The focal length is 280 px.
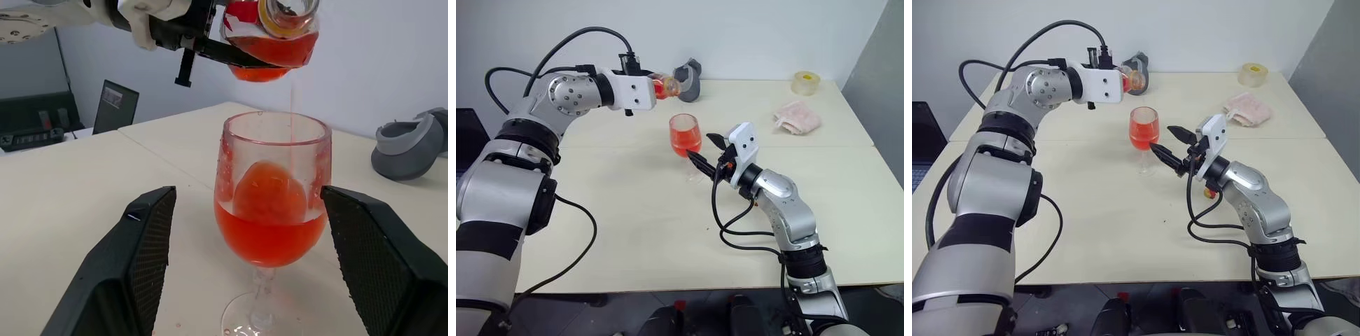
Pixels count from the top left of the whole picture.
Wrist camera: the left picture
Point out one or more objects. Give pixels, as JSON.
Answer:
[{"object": "small clear plastic bottle", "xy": [269, 35]}]

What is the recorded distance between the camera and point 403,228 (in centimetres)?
6.8

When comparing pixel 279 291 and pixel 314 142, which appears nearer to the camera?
pixel 314 142

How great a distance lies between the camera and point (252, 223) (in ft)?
0.533

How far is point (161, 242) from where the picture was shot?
0.272ft

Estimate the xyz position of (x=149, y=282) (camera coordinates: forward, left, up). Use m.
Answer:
(0.069, 0.018, -0.028)

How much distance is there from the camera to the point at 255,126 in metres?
0.192

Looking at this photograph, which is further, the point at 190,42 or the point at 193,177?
the point at 193,177

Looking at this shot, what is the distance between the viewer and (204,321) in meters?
0.240

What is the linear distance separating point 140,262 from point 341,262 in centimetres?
6.3

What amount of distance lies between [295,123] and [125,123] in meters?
0.787

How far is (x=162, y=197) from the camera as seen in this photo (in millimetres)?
89

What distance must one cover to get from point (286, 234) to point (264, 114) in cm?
8.3

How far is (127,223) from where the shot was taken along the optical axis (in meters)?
0.072

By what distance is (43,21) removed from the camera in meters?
0.232

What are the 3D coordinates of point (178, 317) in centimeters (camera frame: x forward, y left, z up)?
(24.4, 3.8, -13.2)

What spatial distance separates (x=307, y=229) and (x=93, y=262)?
13.2 cm
